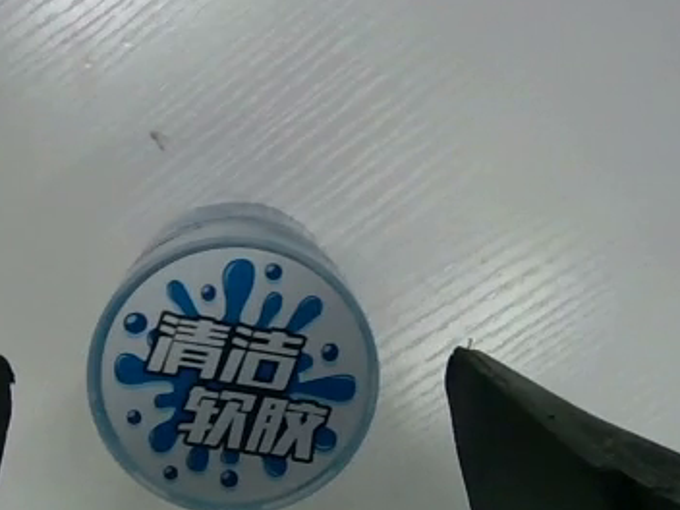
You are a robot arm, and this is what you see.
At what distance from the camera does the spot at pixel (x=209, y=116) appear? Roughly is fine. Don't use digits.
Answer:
Twenty-two centimetres.
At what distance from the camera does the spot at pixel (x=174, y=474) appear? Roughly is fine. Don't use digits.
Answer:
Seventeen centimetres.
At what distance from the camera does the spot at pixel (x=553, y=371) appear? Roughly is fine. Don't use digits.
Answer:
Twenty-five centimetres.
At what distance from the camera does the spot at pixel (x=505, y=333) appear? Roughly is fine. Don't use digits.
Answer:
Twenty-five centimetres.
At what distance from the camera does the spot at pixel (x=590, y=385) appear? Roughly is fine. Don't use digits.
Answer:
Twenty-six centimetres.
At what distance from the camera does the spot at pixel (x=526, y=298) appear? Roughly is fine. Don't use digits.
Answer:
Twenty-five centimetres.
